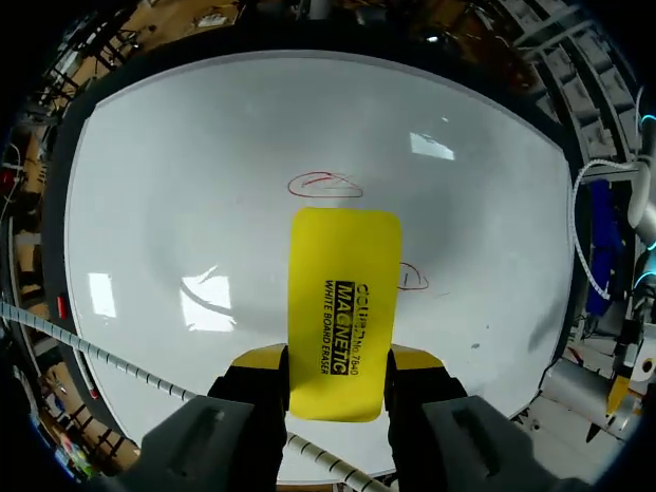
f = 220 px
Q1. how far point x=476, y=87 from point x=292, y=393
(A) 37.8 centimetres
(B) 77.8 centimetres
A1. A

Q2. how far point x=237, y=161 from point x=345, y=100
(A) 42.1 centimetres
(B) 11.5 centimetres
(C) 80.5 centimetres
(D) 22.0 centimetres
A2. B

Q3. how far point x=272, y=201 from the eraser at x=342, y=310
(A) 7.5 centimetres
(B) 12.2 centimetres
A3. B

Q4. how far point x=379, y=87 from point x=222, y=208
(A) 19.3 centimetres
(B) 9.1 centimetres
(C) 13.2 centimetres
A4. A

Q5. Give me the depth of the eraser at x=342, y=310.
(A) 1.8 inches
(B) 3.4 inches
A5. B

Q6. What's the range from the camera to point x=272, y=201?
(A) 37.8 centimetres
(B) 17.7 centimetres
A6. B

